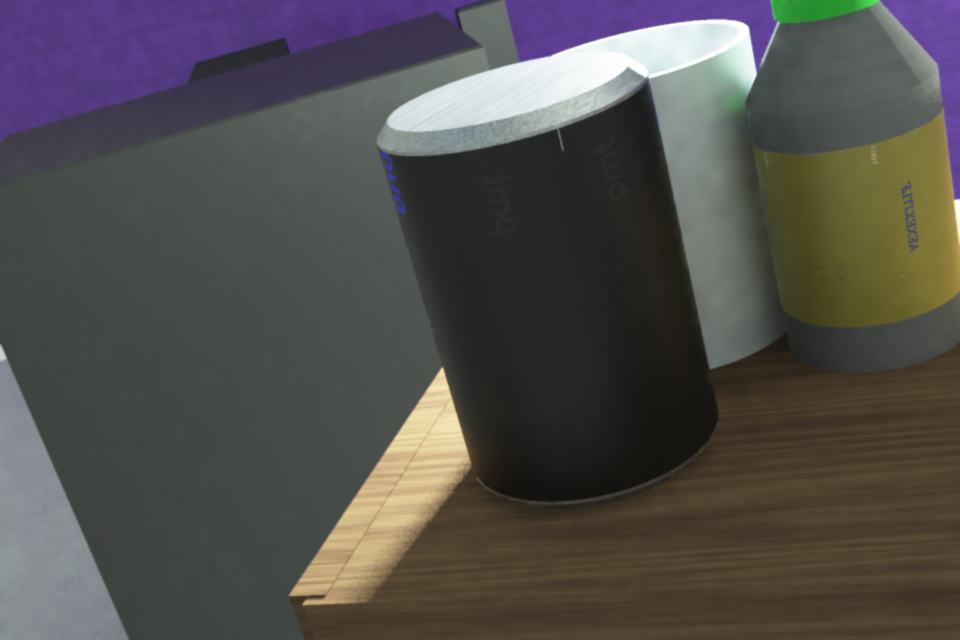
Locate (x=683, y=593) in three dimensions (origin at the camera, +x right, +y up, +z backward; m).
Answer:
(0.048, -0.065, -0.297)

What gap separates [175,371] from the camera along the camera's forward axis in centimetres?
186.3

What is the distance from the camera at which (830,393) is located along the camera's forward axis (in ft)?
1.20

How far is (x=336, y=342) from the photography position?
1.89 m

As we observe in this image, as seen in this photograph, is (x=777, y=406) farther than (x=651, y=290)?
Yes

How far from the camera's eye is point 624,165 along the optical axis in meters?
0.31

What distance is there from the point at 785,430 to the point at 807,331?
40 millimetres

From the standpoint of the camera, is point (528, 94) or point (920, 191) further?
point (920, 191)

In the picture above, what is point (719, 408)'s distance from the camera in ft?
1.23

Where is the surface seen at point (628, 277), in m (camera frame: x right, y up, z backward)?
(0.038, 0.011, -0.318)

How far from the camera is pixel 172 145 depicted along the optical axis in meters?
1.75

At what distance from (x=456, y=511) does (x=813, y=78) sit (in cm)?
15.7

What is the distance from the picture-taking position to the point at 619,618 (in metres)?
0.30

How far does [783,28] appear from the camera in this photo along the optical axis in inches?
13.98

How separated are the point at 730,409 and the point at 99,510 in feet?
5.57

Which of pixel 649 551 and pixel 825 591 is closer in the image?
pixel 825 591

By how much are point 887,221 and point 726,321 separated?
6.3cm
